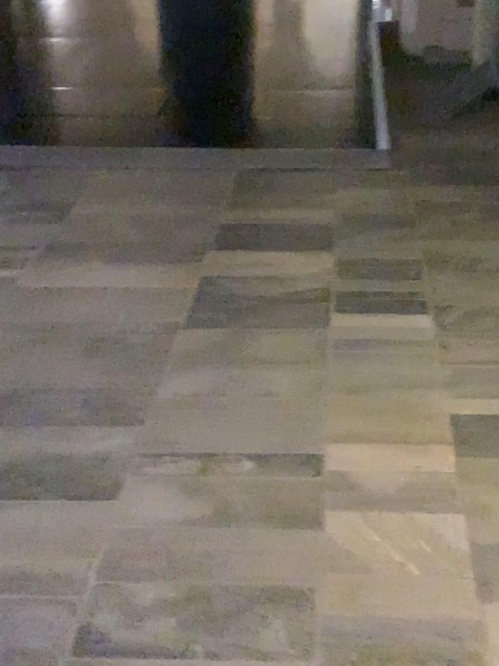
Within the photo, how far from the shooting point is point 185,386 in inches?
109

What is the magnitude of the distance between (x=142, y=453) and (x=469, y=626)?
0.90m

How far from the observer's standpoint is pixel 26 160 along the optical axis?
4741 millimetres

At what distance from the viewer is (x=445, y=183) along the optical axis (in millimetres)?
4217

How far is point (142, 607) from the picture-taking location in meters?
2.02

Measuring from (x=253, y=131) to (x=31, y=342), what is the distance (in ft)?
7.26

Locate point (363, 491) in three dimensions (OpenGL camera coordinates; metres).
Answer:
(0.26, -0.35, -2.32)

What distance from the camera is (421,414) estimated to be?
102 inches

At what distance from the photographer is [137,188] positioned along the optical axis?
4.26m

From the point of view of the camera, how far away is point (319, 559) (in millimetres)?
2121

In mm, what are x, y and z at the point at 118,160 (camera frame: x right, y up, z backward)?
(-599, 787, -4660)

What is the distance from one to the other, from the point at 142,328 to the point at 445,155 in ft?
6.78

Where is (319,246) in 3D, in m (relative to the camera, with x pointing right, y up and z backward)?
(0.25, 0.31, -3.61)

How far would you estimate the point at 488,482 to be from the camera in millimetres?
2325

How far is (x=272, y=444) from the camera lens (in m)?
2.52
